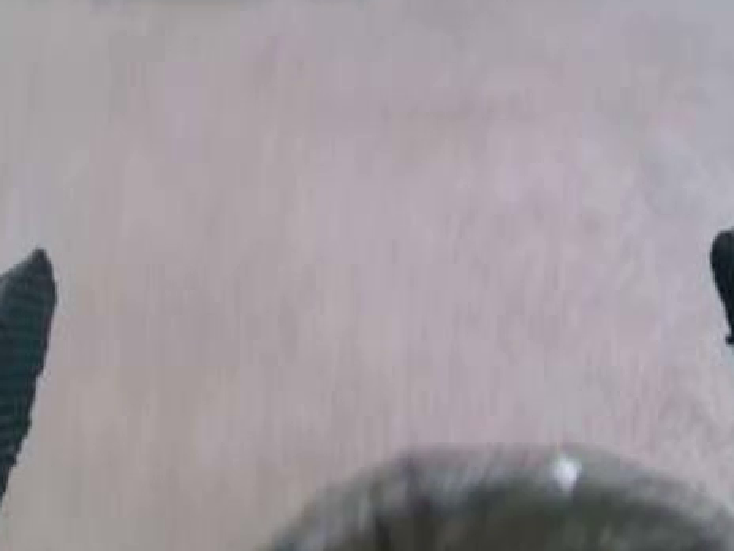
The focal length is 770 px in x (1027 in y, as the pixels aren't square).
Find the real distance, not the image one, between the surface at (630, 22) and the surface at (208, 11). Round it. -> 0.69 meters
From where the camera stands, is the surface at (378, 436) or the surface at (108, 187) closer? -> the surface at (378, 436)
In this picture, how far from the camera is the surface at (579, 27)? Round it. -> 1.27 meters
